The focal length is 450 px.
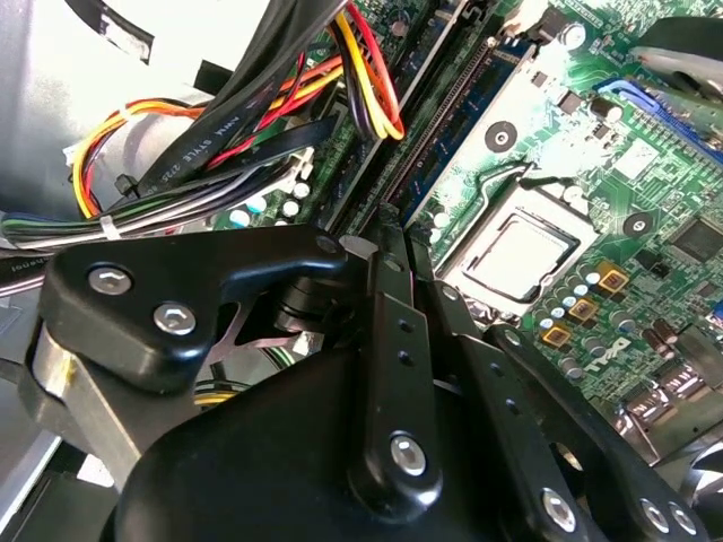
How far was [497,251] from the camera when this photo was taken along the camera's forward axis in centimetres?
18.7

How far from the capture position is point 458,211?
0.181 m

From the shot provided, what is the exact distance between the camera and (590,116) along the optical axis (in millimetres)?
162

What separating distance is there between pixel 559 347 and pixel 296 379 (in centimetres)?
18.6

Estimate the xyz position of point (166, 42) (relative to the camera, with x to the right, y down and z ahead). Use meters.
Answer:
(-0.047, -0.055, 0.108)

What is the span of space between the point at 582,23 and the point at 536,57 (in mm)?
17

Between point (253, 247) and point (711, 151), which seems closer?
point (253, 247)

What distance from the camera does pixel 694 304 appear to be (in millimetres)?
211

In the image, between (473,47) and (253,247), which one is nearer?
(253,247)

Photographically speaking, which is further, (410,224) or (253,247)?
(410,224)

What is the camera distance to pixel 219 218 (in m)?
0.185

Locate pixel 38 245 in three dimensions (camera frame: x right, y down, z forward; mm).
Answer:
(-78, -6, 108)

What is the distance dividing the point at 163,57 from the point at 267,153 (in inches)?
1.32

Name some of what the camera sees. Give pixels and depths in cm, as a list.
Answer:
- blue ram (481, 106): 14.8 cm

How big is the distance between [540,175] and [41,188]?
211 mm

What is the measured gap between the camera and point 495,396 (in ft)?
0.275

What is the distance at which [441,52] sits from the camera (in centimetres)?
14.3

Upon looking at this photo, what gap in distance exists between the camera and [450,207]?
18.0 centimetres
